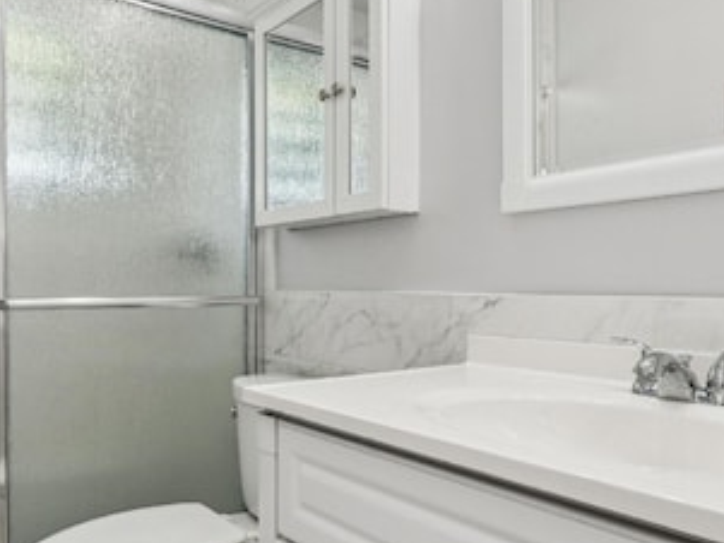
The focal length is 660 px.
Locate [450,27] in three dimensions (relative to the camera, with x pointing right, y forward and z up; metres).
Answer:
(0.20, 1.48, 0.56)

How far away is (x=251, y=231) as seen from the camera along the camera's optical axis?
2088mm

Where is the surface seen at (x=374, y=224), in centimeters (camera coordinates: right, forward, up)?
(2, 170, 12)

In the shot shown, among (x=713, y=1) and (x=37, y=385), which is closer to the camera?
(x=713, y=1)

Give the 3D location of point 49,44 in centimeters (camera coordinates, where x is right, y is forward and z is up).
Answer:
(-82, 164, 59)

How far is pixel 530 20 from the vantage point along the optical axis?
50.7 inches

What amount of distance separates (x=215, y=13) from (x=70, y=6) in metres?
0.44

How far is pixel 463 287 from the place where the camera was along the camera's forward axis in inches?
57.4

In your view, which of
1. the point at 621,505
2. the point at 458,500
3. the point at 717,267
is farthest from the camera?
the point at 717,267

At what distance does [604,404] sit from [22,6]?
1620mm

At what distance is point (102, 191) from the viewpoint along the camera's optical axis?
174 cm

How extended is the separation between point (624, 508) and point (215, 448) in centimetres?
160

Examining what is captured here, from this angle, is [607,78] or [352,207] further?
[352,207]

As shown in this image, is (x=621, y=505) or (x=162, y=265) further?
(x=162, y=265)

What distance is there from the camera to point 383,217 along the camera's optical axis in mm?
1656

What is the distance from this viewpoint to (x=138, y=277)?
1.81 m

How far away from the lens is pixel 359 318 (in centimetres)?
172

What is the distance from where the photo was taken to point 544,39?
4.23 ft

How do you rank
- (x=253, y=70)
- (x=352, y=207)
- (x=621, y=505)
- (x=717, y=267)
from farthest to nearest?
(x=253, y=70)
(x=352, y=207)
(x=717, y=267)
(x=621, y=505)

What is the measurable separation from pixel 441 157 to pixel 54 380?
3.69ft

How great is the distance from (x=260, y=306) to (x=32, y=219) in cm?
75

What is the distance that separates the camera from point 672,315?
108cm

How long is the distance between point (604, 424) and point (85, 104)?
147cm
